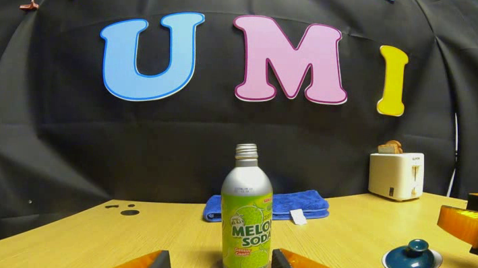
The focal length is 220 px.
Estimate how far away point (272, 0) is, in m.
0.544
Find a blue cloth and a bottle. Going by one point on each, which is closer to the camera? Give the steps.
Blue cloth: pixel (307, 201), depth ≈ 57.5 cm
Bottle: pixel (247, 191), depth ≈ 23.5 cm
Depths: 23.5 < 57.5
Closer: bottle
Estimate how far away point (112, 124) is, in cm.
61.4
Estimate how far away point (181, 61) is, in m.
0.575
